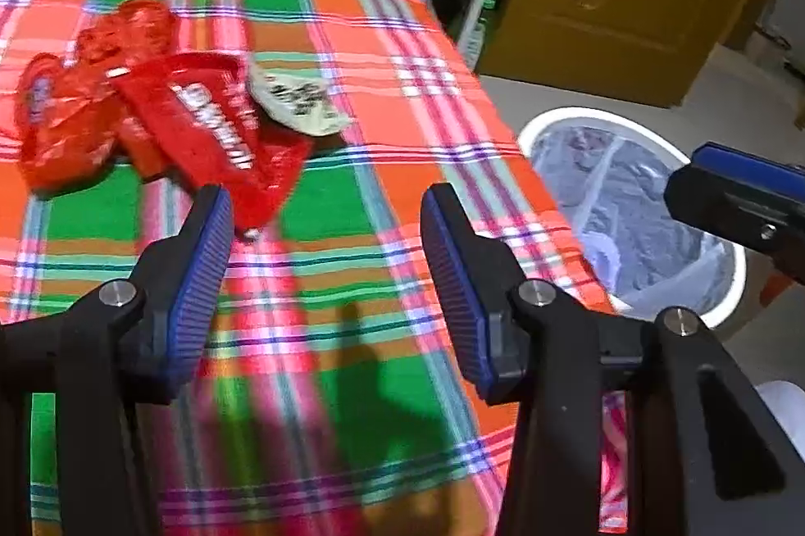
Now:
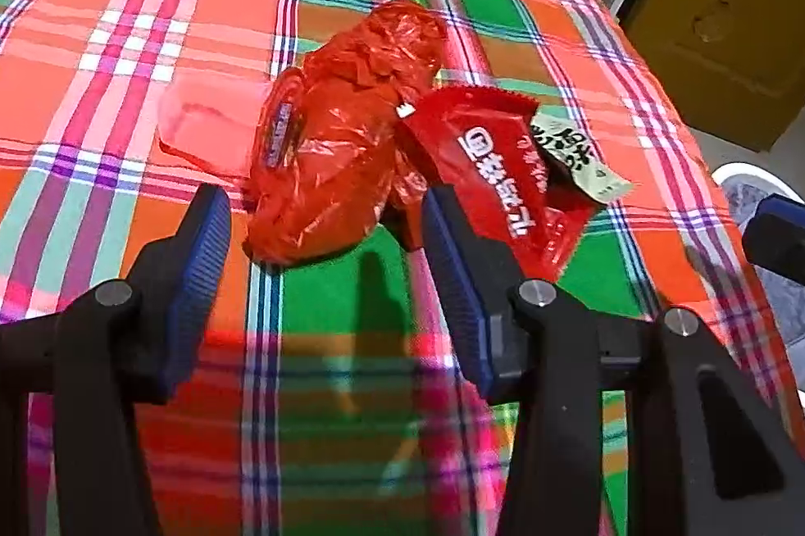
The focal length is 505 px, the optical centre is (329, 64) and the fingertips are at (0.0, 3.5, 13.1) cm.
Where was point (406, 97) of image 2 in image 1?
[126, 65]
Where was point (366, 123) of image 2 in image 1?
[91, 84]
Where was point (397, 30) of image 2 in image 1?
[131, 20]
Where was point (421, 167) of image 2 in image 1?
[134, 113]
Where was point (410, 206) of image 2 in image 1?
[131, 143]
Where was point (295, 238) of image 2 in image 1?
[39, 166]
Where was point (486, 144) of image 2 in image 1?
[205, 96]
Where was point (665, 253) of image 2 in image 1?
[415, 183]
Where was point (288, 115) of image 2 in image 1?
[46, 86]
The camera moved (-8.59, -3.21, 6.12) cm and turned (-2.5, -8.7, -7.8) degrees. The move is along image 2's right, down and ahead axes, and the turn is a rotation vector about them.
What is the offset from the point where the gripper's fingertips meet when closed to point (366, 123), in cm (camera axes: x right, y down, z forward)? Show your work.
Match in image 1: (91, 84)
Lens distortion: too large to triangulate
Estimated depth ≈ 16.2 cm
Right of the camera = (x - centre x) × depth / focal length = (366 - 329) × 16.2 / 505 = 1.2 cm
Down from the camera = (y - centre y) × depth / focal length = (123 - 64) × 16.2 / 505 = 1.9 cm
From the fingertips = (right, down, depth) - fingertips = (1.2, 1.9, 16.2) - (0.0, 3.5, 13.1) = (1.2, -1.6, 3.1) cm
Would the fingertips close on that exact spot? no
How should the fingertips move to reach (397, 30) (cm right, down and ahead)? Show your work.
Match in image 1: (131, 20)
Lens distortion: too large to triangulate
Estimated depth ≈ 19.7 cm
Right of the camera = (x - centre x) × depth / focal length = (397 - 329) × 19.7 / 505 = 2.7 cm
Down from the camera = (y - centre y) × depth / focal length = (30 - 64) × 19.7 / 505 = -1.3 cm
From the fingertips = (right, down, depth) - fingertips = (2.7, -1.3, 19.7) - (0.0, 3.5, 13.1) = (2.7, -4.8, 6.6) cm
Would the fingertips close on that exact spot? no
